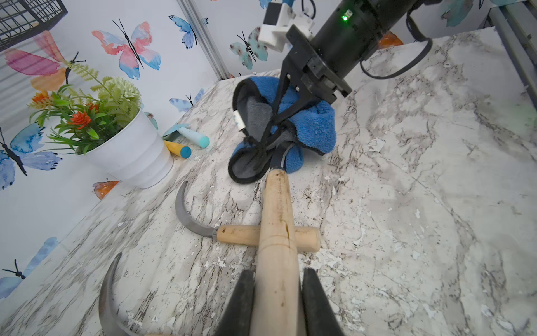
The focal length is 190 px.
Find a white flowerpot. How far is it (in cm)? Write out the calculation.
Position in the image: (133, 156)
Endpoints: (115, 135), (153, 184)
Span in the image = √((153 - 115)² + (184 - 135)²) = 62 px
Physical span ≈ 11.4 cm
Distance = focal length × physical span / span in the image = 190 × 11.4 / 62 = 34.9 cm
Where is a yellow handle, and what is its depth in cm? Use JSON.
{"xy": [243, 235], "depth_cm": 22.4}
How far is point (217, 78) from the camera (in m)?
0.711
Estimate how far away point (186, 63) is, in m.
0.612
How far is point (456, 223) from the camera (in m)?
0.174
